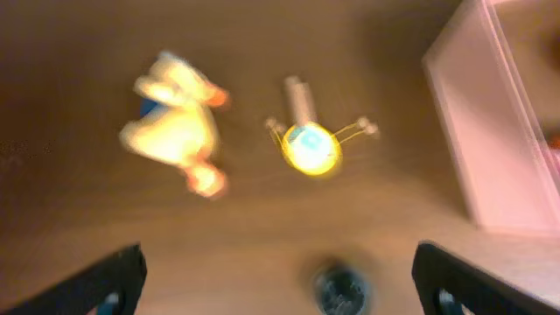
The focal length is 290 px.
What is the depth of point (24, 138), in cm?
37.3
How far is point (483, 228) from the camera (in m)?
0.277
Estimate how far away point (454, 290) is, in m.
0.074
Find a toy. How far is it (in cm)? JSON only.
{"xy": [171, 136], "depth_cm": 28.1}
